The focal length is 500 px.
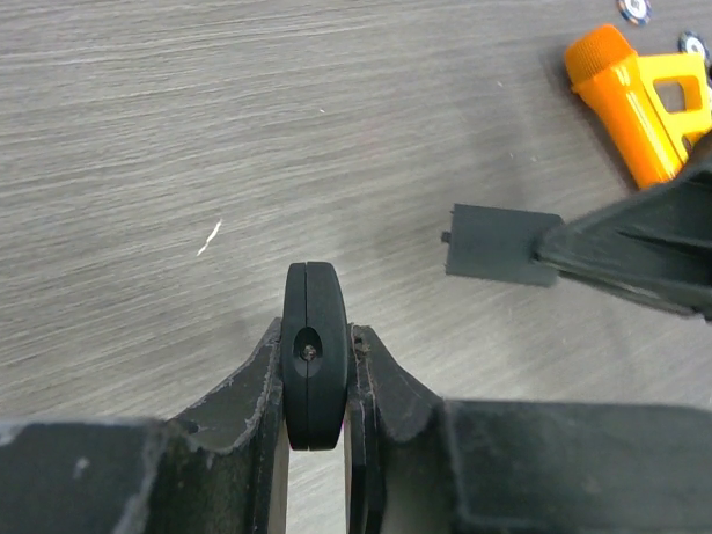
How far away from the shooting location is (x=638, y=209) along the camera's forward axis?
0.244 metres

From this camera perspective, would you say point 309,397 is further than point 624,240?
No

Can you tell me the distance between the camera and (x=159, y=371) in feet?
0.866

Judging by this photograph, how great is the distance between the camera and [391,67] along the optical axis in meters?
0.356

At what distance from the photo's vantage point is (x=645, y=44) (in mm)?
474

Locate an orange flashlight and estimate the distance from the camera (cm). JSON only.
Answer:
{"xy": [613, 90], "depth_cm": 39.3}

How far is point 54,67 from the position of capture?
26.7 centimetres

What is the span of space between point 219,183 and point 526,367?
24.5cm

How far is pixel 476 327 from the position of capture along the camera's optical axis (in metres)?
0.349

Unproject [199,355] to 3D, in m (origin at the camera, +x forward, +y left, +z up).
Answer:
(0.274, 0.087, -0.049)

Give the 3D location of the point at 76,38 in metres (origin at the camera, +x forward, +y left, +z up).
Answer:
(0.274, 0.157, 0.129)

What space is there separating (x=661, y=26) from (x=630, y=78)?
154 millimetres

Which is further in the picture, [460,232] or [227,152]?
[227,152]

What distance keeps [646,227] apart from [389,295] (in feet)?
0.487

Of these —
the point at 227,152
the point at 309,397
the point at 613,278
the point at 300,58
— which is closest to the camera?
the point at 309,397

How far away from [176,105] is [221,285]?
0.110 metres

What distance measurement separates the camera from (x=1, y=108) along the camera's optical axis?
0.253 m

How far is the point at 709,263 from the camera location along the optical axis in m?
0.234
